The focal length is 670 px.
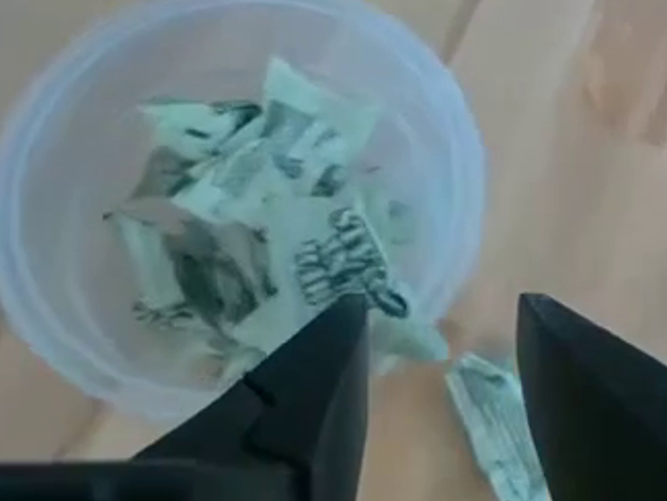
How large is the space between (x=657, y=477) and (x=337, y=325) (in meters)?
0.045

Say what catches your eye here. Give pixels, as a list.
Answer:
- clear cup (50, 159)

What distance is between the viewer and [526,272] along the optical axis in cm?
22.3

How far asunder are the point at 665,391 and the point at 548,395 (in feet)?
0.070

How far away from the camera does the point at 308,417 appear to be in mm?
68

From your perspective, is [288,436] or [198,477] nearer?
[198,477]

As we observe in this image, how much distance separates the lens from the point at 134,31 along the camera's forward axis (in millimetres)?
163

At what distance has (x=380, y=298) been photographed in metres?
0.141

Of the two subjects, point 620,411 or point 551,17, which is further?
point 551,17

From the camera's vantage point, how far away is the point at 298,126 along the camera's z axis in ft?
0.535

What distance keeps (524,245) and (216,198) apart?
0.375 ft

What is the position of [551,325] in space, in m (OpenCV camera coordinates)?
(0.030, 0.010, 0.091)

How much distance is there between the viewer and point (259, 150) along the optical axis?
6.37 inches

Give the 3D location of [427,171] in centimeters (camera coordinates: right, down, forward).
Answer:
(2.1, -1.8, 14.9)

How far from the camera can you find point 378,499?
200 millimetres

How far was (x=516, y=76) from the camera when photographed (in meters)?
0.251

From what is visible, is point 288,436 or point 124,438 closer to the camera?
point 288,436

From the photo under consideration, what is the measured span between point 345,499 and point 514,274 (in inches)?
5.92
